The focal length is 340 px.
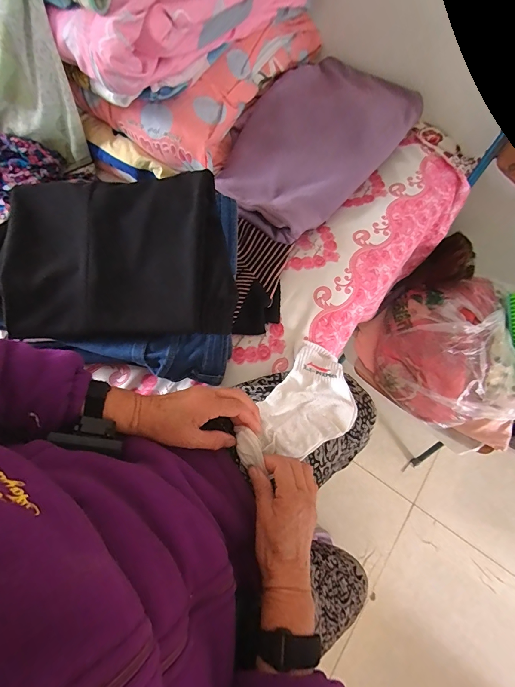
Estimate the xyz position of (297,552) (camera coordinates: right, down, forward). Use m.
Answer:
(0.040, 0.209, 0.337)

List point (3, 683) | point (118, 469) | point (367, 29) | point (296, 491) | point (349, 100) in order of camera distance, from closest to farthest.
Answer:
point (3, 683)
point (118, 469)
point (296, 491)
point (349, 100)
point (367, 29)

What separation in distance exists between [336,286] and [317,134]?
303 mm

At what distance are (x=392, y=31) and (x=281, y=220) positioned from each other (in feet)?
2.562

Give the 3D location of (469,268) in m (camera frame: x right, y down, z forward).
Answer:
(0.491, -0.173, 0.780)

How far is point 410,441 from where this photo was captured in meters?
1.154

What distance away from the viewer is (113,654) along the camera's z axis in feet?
0.526

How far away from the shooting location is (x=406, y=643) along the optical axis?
0.980 meters

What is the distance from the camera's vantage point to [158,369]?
50.2 centimetres

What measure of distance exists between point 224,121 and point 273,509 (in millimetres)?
651

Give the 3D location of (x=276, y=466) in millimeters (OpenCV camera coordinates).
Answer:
(21, 139, 379)

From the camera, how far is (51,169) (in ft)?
2.056

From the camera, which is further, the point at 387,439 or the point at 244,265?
the point at 387,439

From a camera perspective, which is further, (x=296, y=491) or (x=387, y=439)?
(x=387, y=439)

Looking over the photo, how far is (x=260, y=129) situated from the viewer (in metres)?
0.648

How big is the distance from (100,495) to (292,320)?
401 mm

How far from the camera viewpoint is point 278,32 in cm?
69.7

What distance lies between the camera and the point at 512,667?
3.204 feet

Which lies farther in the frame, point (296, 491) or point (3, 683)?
point (296, 491)

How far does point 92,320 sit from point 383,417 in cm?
104.9

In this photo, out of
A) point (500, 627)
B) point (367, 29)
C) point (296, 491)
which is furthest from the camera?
point (500, 627)

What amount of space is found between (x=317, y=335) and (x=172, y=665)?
455mm

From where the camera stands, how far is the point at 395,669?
37.90 inches
